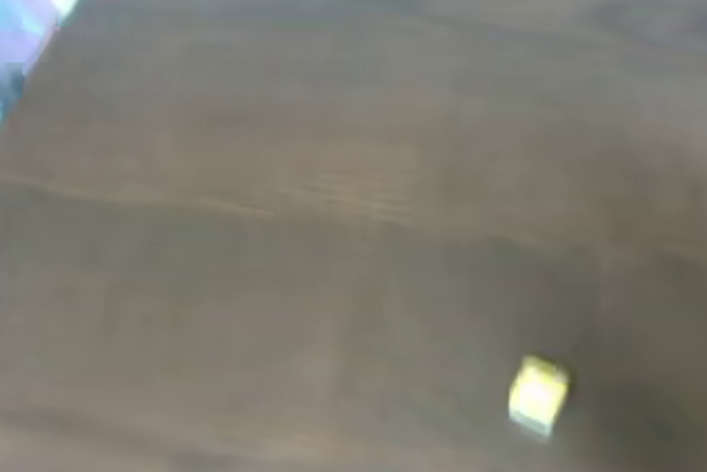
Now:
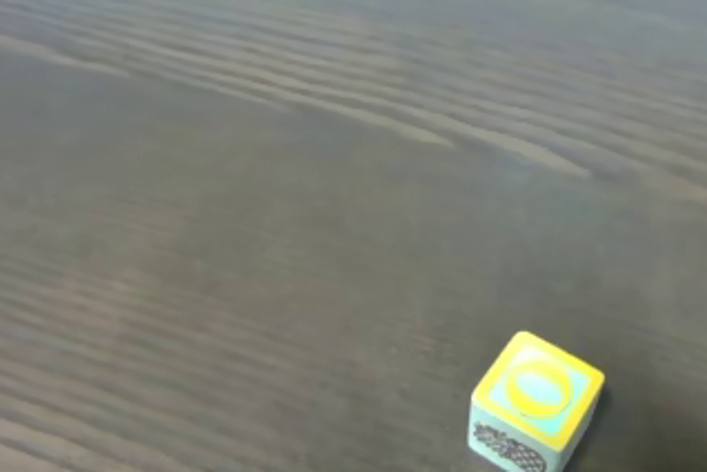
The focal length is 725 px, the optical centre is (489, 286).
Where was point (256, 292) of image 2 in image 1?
[393, 350]
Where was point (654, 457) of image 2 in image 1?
[598, 414]
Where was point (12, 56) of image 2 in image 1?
[215, 212]
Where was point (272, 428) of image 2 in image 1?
[416, 421]
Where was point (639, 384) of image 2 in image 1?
[590, 376]
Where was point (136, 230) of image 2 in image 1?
[322, 321]
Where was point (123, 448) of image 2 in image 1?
[352, 439]
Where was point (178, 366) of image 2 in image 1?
[365, 395]
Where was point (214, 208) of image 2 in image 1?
[358, 301]
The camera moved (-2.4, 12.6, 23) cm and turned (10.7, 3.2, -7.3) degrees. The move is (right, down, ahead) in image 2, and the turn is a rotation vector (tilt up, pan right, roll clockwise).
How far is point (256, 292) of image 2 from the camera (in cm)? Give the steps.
Match in image 1: (393, 350)
Lens distortion: small
Corrected for the turn = (393, 350) rotated by (-10.7, -3.2, 7.3) degrees = (331, 475)
Shift in y = 475 − 292 = 183 px
Pixels from centre = 475 − 286 = 189 px
Depth = (focal length × move down − pixels from centre × move ahead) / shift = (725 × 12.6 − 189 × 23) / 183 = (9135 − 4347) / 183 = 4788 / 183 = 26.2 cm
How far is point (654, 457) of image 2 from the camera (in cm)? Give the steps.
Match in image 1: (598, 414)
Lens distortion: small
Corrected for the turn = (598, 414) rotated by (-10.7, -3.2, 7.3) degrees = (535, 570)
Shift in x = 535 − 654 = -119 px
Pixels from centre = 535 − 489 = 46 px
Depth = (focal length × move right − pixels from centre × move ahead) / shift = (725 × (-2.4) − 46 × 23) / (-119) = (-1740 − 1058) / (-119) = -2798 / (-119) = 23.5 cm
